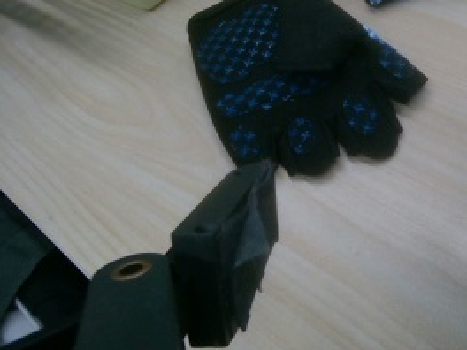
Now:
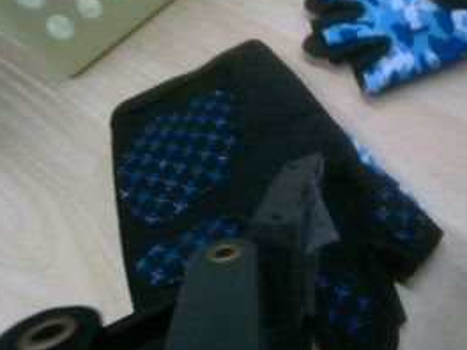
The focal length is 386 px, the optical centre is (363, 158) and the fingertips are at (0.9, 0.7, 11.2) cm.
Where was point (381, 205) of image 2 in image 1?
[383, 59]
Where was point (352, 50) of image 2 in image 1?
out of view
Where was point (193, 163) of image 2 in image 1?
[250, 47]
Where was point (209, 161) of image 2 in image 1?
[261, 46]
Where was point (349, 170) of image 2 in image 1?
[361, 40]
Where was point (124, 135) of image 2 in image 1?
[198, 34]
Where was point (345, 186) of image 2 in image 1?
[359, 52]
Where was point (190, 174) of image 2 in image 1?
[248, 54]
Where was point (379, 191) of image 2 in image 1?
[382, 51]
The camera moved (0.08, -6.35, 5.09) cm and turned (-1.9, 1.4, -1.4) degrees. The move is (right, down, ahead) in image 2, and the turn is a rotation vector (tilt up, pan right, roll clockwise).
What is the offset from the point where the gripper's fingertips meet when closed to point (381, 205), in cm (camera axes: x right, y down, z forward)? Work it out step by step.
Match in image 1: (383, 59)
Lens distortion: small
Without the rotation = (383, 59) rotated by (1.9, -1.4, 1.4) degrees = (376, 46)
Parallax in y = 46 - 205 = -159 px
Pixels from centre = 46 - 158 = -112 px
Depth = (focal length * move down - pixels from centre * move ahead) / parallax = (386 * (-6.35) - (-112) * 5.09) / (-159) = (-2451.1 - (-570.08)) / (-159) = -1881.02 / (-159) = 11.8 cm
Right of the camera = (x - centre x) * depth / focal length = (381 - 363) * 11.8 / 386 = 0.6 cm
Down from the camera = (y - centre y) * depth / focal length = (205 - 158) * 11.8 / 386 = 1.4 cm
From the fingertips = (right, down, depth) - fingertips = (0.6, 1.4, 11.8) - (0.9, 0.7, 11.2) = (-0.3, 0.7, 0.6) cm
Between the fingers? yes
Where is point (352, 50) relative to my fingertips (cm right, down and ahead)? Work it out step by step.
Match in image 1: out of view, so can't triangulate
Depth by eye: about 15.6 cm
Right of the camera = (x - centre x) * depth / focal length = (352 - 363) * 15.6 / 386 = -0.4 cm
Down from the camera = (y - centre y) * depth / focal length = (50 - 158) * 15.6 / 386 = -4.4 cm
From the fingertips = (right, down, depth) - fingertips = (-0.4, -4.4, 15.6) - (0.9, 0.7, 11.2) = (-1.3, -5.1, 4.4) cm
Between the fingers? no
